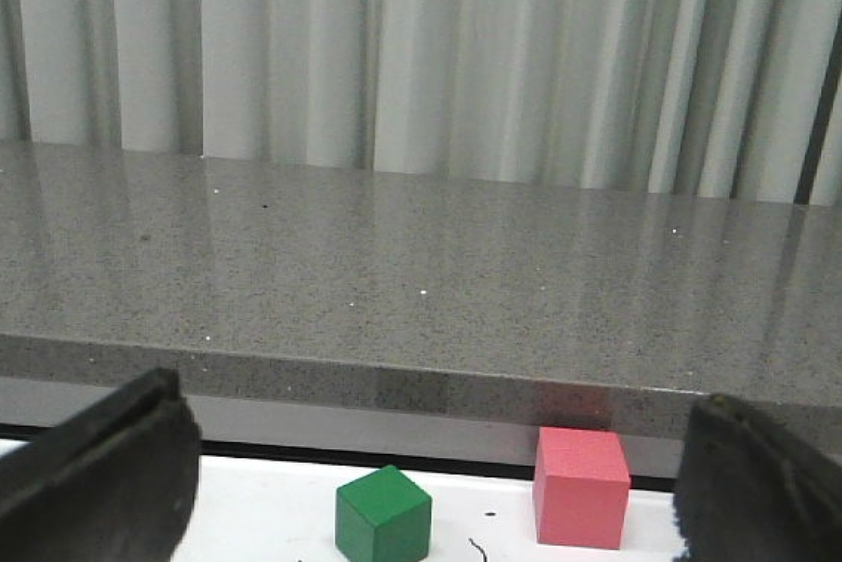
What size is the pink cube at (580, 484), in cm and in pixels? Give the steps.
Actual size ≈ 8.2 cm
Edge pixels: (576, 544), (585, 430)
Size in pixels = √((585 - 576)² + (544 - 430)²) = 114 px
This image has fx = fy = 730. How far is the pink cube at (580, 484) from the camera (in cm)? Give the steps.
Depth = focal length · actual size / size in pixels = 730 · 8.2 / 114 = 52.5 cm
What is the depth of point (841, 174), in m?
1.160
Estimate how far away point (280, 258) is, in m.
0.774
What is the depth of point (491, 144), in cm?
118.6
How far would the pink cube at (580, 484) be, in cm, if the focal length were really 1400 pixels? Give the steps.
Depth = focal length · actual size / size in pixels = 1400 · 8.2 / 114 = 100.7 cm
